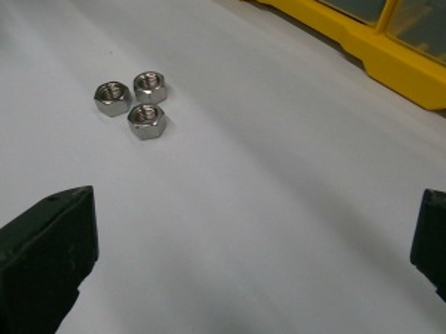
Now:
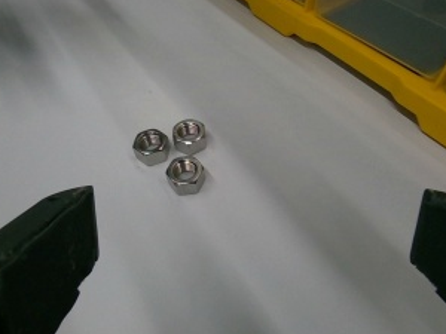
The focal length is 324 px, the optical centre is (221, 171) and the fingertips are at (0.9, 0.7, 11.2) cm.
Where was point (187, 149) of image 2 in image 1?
[148, 99]
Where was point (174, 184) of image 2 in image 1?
[136, 128]
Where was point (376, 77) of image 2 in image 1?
[326, 30]
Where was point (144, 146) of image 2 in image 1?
[106, 97]
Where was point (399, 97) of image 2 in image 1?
[346, 45]
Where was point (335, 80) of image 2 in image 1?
[288, 36]
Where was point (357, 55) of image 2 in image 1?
[307, 10]
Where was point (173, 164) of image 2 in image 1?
[134, 110]
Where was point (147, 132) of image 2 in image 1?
[108, 85]
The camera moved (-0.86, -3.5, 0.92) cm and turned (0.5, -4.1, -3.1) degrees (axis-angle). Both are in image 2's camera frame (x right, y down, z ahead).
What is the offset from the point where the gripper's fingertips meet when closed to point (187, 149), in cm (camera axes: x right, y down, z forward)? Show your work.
In image 1: (148, 99)
Lens distortion: small
With the camera's turn undone = (148, 99) rotated by (-0.5, 4.1, 3.1) degrees = (176, 100)
Parallax in y = 100 - 149 = -49 px
Pixels from centre = 100 - 171 = -71 px
Depth = (focal length * move down - pixels from centre * move ahead) / parallax = (324 * (-3.5) - (-71) * 0.92) / (-49) = (-1134 - (-65.32)) / (-49) = -1068.68 / (-49) = 21.8 cm
Right of the camera = (x - centre x) * depth / focal length = (187 - 221) * 21.8 / 324 = -2.3 cm
Down from the camera = (y - centre y) * depth / focal length = (149 - 171) * 21.8 / 324 = -1.5 cm
From the fingertips = (right, down, depth) - fingertips = (-2.3, -1.5, 21.8) - (0.9, 0.7, 11.2) = (-3.2, -2.2, 10.6) cm
If I closed now, would that point be between the fingertips? no
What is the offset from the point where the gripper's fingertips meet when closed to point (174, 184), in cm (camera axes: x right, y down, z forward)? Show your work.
In image 1: (136, 128)
Lens distortion: small
With the camera's turn undone = (136, 128) rotated by (-0.5, 4.1, 3.1) degrees = (163, 128)
Parallax in y = 128 - 184 = -56 px
Pixels from centre = 128 - 171 = -43 px
Depth = (focal length * move down - pixels from centre * move ahead) / parallax = (324 * (-3.5) - (-43) * 0.92) / (-56) = (-1134 - (-39.56)) / (-56) = -1094.44 / (-56) = 19.5 cm
Right of the camera = (x - centre x) * depth / focal length = (174 - 221) * 19.5 / 324 = -2.8 cm
Down from the camera = (y - centre y) * depth / focal length = (184 - 171) * 19.5 / 324 = 0.8 cm
From the fingertips = (right, down, depth) - fingertips = (-2.8, 0.8, 19.5) - (0.9, 0.7, 11.2) = (-3.7, 0.1, 8.3) cm
If I closed now, would that point be between the fingertips? no
